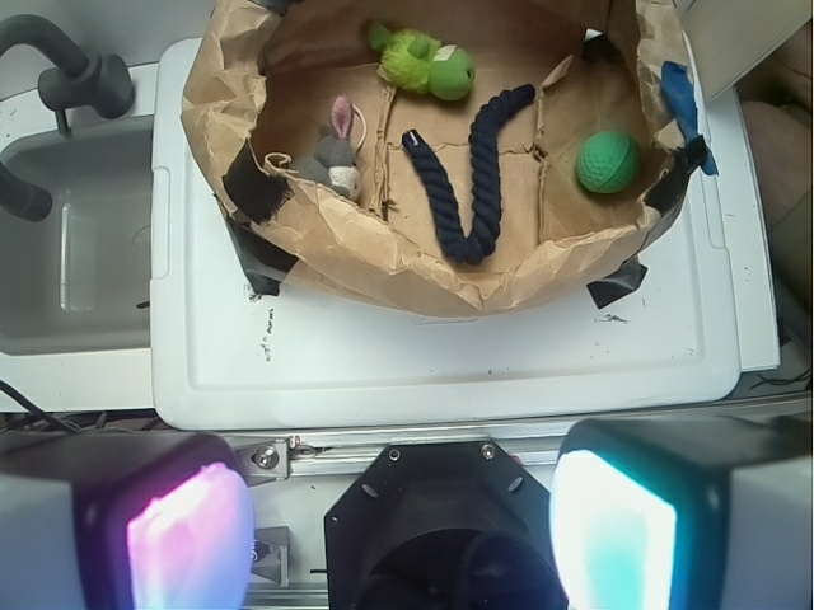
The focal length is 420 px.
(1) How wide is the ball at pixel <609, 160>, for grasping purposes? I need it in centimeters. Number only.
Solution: 3.8
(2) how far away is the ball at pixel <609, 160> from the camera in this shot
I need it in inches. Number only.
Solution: 10.0
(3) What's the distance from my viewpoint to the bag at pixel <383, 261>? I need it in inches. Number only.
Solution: 6.6
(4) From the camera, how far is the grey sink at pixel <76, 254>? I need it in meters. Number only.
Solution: 0.323
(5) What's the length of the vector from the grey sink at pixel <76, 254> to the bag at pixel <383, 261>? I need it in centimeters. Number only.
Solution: 29.4
